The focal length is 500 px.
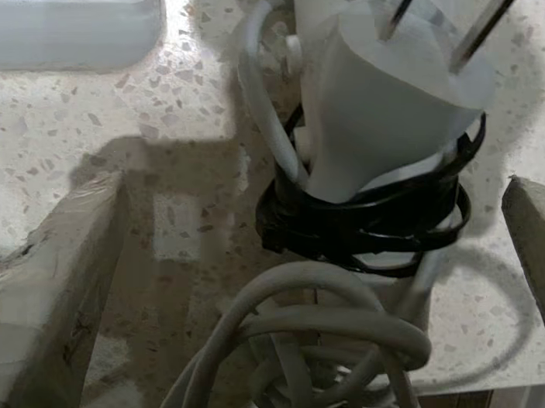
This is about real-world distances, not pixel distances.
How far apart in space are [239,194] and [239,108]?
2.8 cm

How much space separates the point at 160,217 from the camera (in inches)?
6.31

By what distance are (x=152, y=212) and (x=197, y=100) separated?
0.039m

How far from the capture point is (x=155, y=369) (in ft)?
0.601

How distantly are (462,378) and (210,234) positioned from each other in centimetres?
12.5

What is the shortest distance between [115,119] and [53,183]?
2.8 cm

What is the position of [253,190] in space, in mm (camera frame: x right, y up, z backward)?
(-6, 4, -161)

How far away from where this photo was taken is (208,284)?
0.172 m

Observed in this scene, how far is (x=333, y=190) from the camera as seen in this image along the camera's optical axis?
0.369ft

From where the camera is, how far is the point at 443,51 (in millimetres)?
87

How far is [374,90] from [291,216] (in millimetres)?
47

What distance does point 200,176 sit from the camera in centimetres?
15.6

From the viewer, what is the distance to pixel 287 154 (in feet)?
0.403

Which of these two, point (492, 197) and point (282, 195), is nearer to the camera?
point (282, 195)

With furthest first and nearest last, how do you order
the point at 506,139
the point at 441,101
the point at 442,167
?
the point at 506,139 > the point at 442,167 > the point at 441,101

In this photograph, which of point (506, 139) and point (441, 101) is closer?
point (441, 101)

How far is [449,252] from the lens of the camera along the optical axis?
7.08 inches

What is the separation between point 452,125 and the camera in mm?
84

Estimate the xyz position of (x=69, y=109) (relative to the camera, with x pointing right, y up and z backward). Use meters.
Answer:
(-0.058, 0.027, -0.144)

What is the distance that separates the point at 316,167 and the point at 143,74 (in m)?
0.062

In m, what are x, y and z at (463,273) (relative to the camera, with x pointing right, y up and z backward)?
(0.071, -0.026, -0.185)

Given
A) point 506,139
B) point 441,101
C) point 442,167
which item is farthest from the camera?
point 506,139

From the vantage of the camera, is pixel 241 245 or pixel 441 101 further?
pixel 241 245
